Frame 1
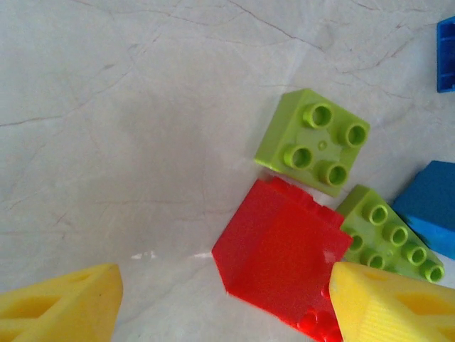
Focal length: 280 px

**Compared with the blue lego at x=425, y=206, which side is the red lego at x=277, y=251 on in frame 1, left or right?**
left

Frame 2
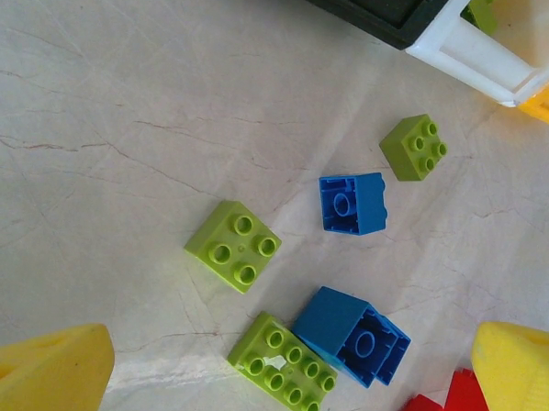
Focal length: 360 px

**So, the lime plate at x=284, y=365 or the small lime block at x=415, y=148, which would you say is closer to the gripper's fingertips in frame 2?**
the lime plate

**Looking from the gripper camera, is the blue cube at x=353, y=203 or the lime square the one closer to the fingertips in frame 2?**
the lime square

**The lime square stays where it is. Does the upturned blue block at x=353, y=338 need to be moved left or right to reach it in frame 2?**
left

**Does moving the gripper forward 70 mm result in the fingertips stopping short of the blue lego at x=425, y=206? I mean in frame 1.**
no

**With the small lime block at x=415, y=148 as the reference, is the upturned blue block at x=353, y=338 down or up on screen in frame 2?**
down

